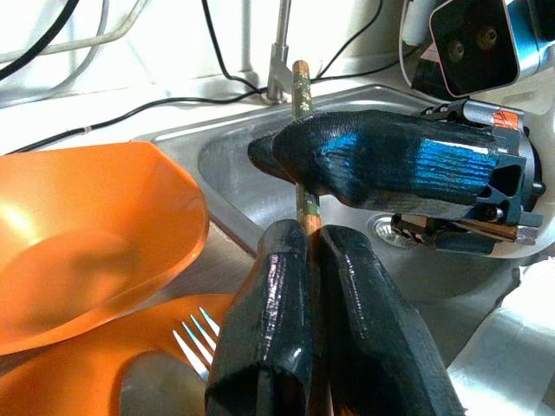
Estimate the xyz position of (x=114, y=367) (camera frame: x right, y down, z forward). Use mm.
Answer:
(-87, 82, 184)

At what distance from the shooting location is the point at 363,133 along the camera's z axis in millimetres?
100

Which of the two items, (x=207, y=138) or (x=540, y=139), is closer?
(x=540, y=139)

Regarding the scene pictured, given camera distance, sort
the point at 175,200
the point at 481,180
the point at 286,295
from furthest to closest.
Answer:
the point at 175,200, the point at 481,180, the point at 286,295

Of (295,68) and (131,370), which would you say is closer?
(295,68)

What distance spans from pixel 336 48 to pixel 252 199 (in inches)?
14.31

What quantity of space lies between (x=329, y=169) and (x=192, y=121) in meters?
0.41

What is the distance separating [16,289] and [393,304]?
0.25 meters

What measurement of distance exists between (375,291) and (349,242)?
2.0 cm

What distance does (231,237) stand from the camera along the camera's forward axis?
0.29 meters

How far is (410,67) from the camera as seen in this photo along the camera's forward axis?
0.70 metres

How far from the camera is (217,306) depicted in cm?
21.4

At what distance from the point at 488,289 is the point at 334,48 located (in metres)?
0.57

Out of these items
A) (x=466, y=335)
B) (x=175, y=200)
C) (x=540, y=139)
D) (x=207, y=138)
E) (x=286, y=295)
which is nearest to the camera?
(x=286, y=295)

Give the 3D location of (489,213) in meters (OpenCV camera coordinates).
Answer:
(0.071, 0.001, 0.119)

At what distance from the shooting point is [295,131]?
0.10 meters

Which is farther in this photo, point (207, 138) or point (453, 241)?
point (207, 138)

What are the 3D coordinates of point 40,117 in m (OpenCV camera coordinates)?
(-0.266, -0.103, 0.388)

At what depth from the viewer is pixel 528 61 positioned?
4.95 inches

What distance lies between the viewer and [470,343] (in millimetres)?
223

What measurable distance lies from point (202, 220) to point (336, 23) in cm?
58.7

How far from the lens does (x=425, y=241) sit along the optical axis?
14.0 centimetres

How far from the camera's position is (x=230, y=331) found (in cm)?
6.3
